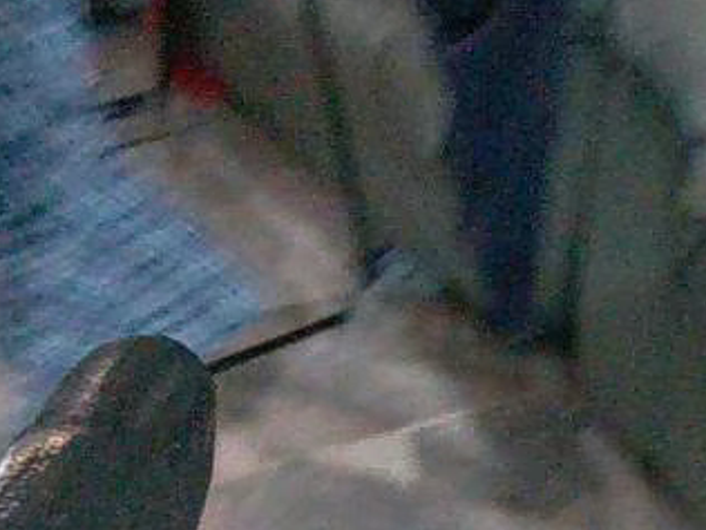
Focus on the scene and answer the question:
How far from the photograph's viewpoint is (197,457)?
0.308ft

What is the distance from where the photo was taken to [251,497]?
40.00 inches

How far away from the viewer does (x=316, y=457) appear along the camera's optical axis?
41.91 inches

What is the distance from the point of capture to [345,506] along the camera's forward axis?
3.294 ft

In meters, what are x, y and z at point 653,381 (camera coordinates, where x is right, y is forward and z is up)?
(0.304, 0.890, -0.117)

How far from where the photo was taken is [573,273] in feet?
3.38

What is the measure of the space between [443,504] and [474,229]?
0.33 meters

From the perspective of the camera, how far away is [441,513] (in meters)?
0.99

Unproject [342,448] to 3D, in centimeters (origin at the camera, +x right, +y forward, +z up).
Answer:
(-1.0, 107.4, -21.7)

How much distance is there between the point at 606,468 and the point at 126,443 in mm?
1036

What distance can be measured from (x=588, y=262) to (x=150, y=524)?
93.6 centimetres

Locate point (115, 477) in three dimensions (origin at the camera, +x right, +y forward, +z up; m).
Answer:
(-0.019, 0.075, -0.017)

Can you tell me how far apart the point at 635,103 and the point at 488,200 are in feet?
0.54

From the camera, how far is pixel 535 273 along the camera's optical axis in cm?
84.6

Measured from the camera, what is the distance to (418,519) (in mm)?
987

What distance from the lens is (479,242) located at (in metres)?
0.88
